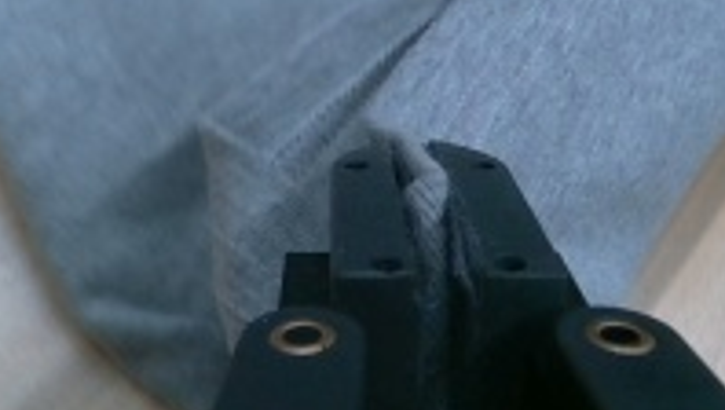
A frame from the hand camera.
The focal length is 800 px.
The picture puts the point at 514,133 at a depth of fifteen centimetres.
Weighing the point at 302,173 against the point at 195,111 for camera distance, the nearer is the point at 302,173.
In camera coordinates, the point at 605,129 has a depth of sixteen centimetres.
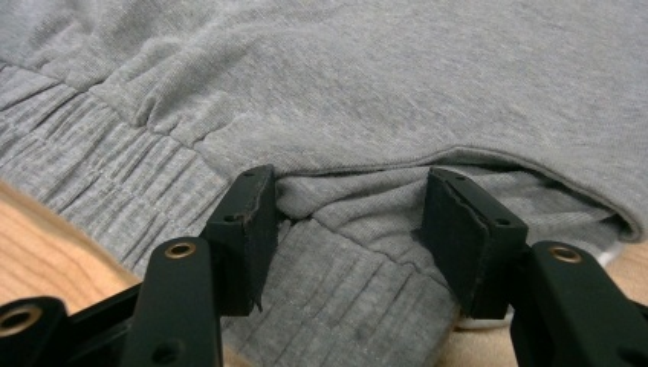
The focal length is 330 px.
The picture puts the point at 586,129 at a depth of twelve centimetres.
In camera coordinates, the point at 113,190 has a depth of eleven centimetres.
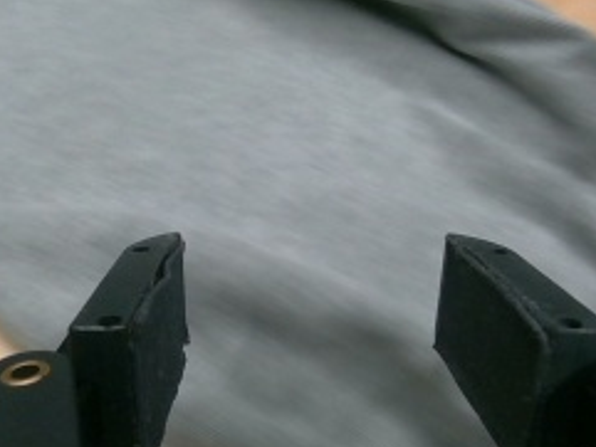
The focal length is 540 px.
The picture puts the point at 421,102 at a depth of twenty centimetres.
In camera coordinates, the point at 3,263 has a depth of fourteen centimetres.
